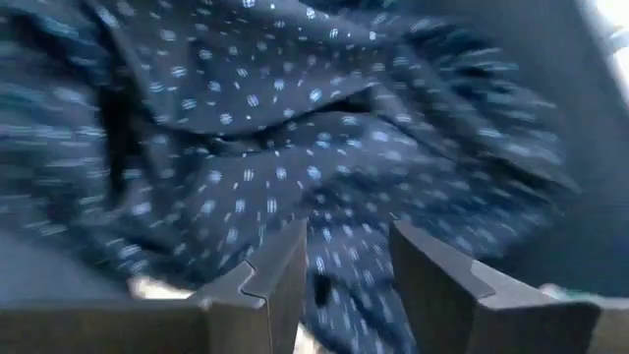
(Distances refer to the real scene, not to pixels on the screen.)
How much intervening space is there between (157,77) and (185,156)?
0.150ft

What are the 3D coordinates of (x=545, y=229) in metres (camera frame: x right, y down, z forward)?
(0.149, 0.034, 0.206)

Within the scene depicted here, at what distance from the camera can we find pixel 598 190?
0.17 meters

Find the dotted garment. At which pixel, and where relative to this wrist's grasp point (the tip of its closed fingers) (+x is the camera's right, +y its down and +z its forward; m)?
(296,129), offset (-0.023, -0.048, 0.086)

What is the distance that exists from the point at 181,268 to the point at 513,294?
174 mm

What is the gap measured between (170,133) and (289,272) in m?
0.14

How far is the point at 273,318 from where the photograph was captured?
62 mm

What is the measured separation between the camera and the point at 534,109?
0.603 ft

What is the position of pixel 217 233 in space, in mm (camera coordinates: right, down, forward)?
(-56, 31, 178)

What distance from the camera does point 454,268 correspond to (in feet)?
0.23

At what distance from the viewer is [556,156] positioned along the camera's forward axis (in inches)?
7.30

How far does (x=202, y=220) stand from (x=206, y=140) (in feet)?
0.15

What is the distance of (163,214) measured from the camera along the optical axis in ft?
0.60

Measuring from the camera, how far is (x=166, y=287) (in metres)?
0.19

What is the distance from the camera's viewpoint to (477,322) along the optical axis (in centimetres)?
5.8
